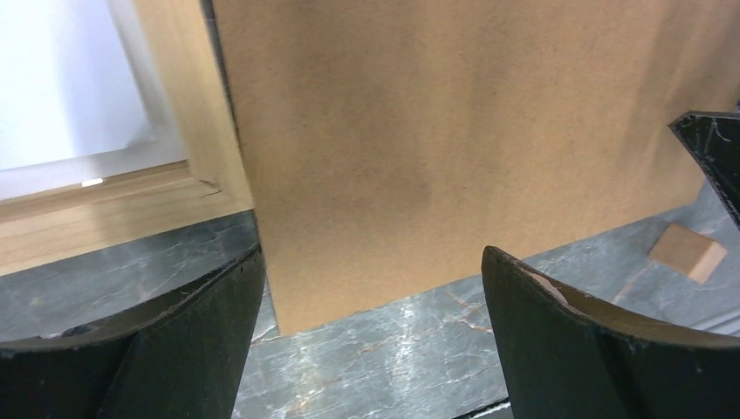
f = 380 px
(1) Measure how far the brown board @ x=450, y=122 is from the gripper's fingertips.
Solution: approximately 6.6 centimetres
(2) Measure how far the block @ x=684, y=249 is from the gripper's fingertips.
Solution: approximately 25.2 centimetres
